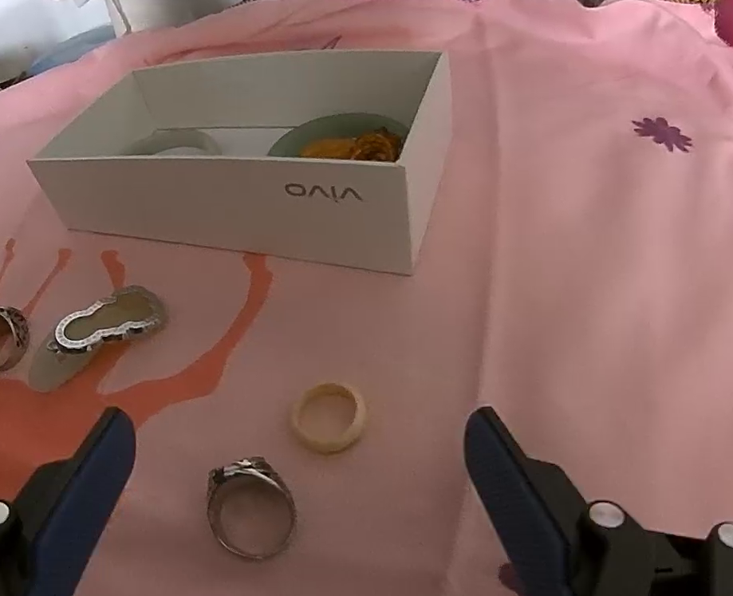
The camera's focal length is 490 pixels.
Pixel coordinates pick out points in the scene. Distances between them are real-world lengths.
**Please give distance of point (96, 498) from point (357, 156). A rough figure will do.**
I'd say 15 centimeters.

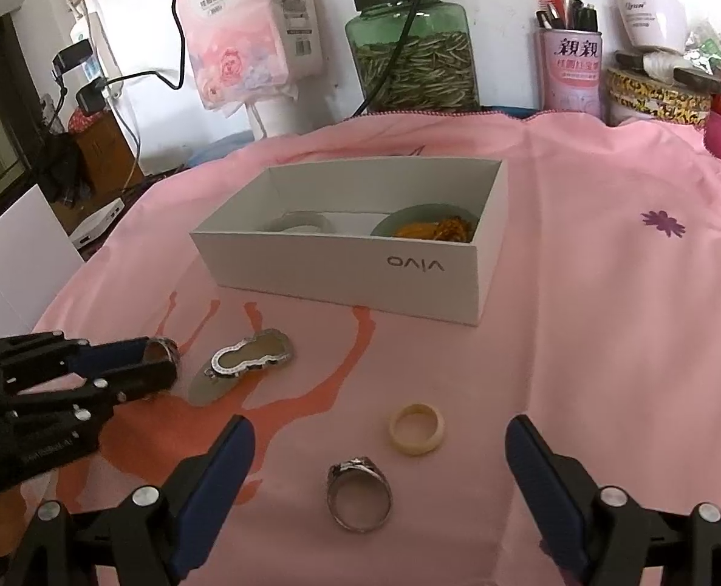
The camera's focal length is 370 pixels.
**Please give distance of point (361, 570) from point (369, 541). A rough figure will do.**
I'd say 1 centimeter.

